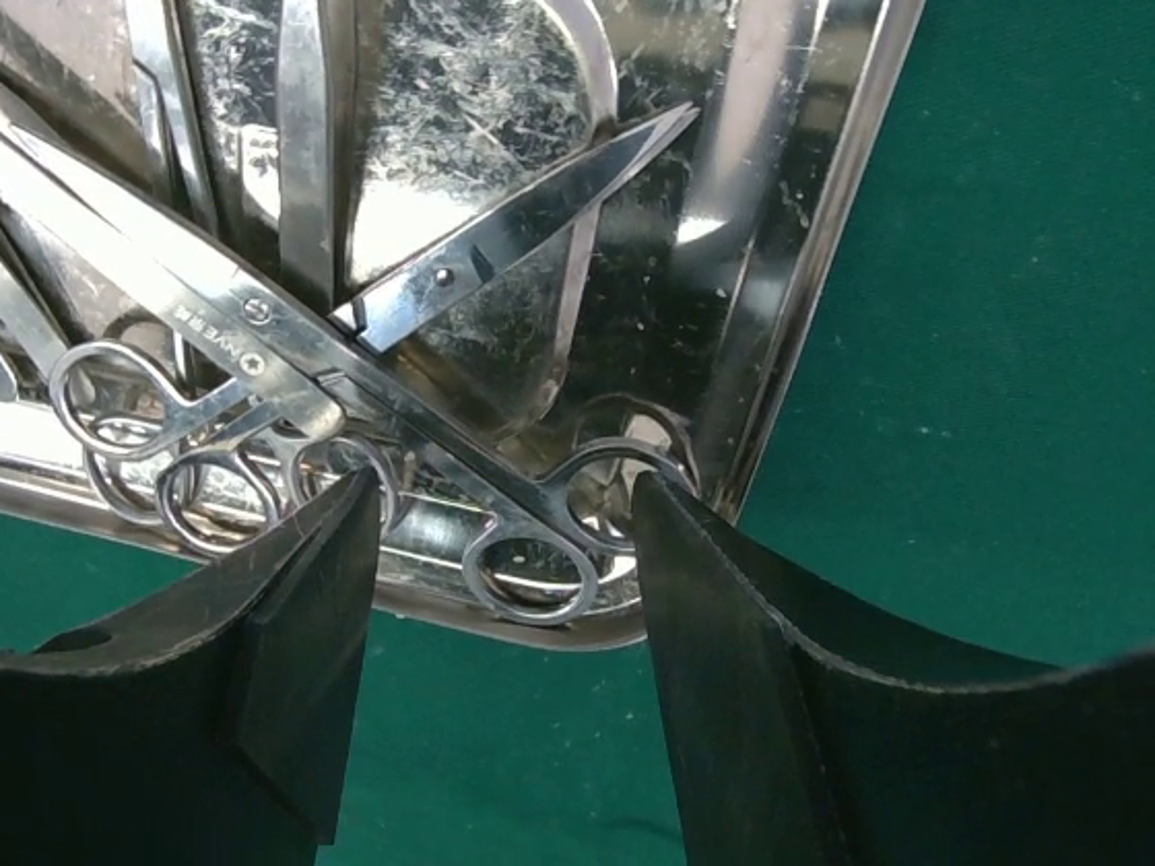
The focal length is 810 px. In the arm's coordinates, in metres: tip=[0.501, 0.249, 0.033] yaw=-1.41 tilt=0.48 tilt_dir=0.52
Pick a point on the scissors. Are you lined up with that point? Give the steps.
Scissors: pixel (262, 339)
Spot straight below the gripper: (514, 451)
Gap right in the image ≈ -0.047 m
Gap up in the image ≈ 0.023 m
Image right, in the arm's axes = (cos(yaw), sin(yaw)) = (cos(-1.41), sin(-1.41)) = (0.160, -0.987)
Image up, in the arm's axes = (-sin(yaw), cos(yaw)) = (0.987, 0.160)
Move = gap right × image right + gap up × image up = -0.047 × (0.160, -0.987) + 0.023 × (0.987, 0.160) = (0.015, 0.050) m
Target = tip + move = (0.501, 0.249) + (0.015, 0.050) = (0.516, 0.299) m
Distance to move = √(0.015² + 0.050²) = 0.052 m
Lined up (within 0.02 m)? 0.052 ≥ 0.02, so no
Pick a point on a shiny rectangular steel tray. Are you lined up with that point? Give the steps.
Shiny rectangular steel tray: pixel (533, 9)
Spot straight below the gripper: (514, 451)
Gap right in the image ≈ 0.003 m
Gap up in the image ≈ 0.080 m
Image right, in the arm's axes = (cos(yaw), sin(yaw)) = (cos(-1.41), sin(-1.41)) = (0.160, -0.987)
Image up, in the arm's axes = (-sin(yaw), cos(yaw)) = (0.987, 0.160)
Move = gap right × image right + gap up × image up = 0.003 × (0.160, -0.987) + 0.080 × (0.987, 0.160) = (0.079, 0.010) m
Target = tip + move = (0.501, 0.249) + (0.079, 0.010) = (0.580, 0.259) m
Distance to move = √(0.079² + 0.010²) = 0.080 m
Lined up (within 0.02 m)? 0.080 ≥ 0.02, so no
